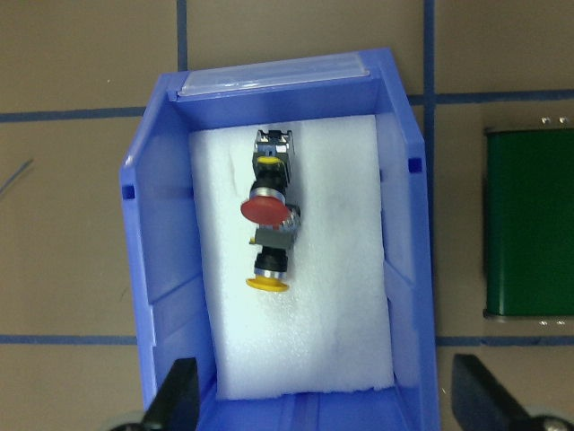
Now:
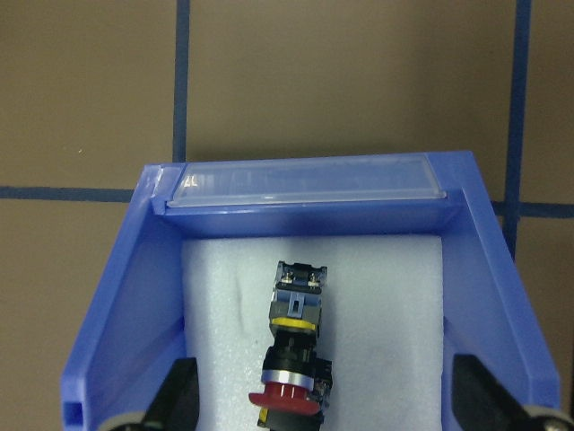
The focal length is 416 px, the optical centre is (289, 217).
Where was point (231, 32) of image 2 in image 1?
out of view
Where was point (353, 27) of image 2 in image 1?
out of view
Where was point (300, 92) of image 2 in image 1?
out of view
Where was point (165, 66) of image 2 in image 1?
out of view
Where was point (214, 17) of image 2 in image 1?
out of view
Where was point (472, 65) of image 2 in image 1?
out of view
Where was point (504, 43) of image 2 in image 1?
out of view
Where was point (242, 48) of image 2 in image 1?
out of view
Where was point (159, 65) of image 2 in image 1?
out of view
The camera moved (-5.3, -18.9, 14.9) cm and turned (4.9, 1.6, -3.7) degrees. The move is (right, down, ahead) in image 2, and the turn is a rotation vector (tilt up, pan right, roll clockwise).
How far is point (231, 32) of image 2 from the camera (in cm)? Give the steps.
In image 1: out of view, so can't triangulate
Depth by eye ≈ 30.1 cm
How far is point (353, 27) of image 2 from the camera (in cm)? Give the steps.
In image 1: out of view, so can't triangulate
Depth by eye ≈ 29.4 cm
